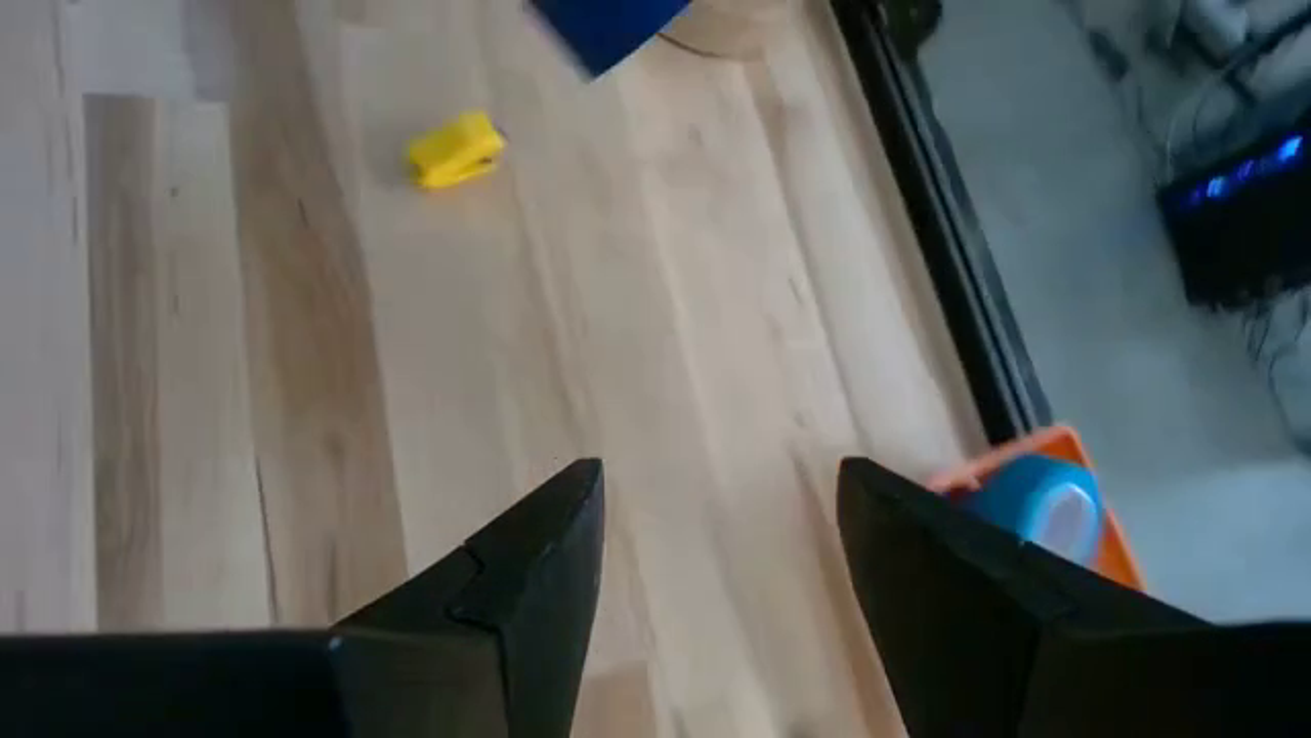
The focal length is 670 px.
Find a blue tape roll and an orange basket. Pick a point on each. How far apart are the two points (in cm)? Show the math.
Blue tape roll: at (1035, 499), depth ≈ 29.3 cm
Orange basket: at (1053, 441), depth ≈ 32.4 cm
Difference across the image ≈ 3.4 cm
Depth difference = 32.4 − 29.3 = 3.1 cm
Total distance = √(difference across the image² + depth difference²) = √(3.4² + 3.1²) = 4.6 cm
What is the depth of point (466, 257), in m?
0.286
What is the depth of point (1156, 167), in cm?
244.8
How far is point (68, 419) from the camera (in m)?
0.211
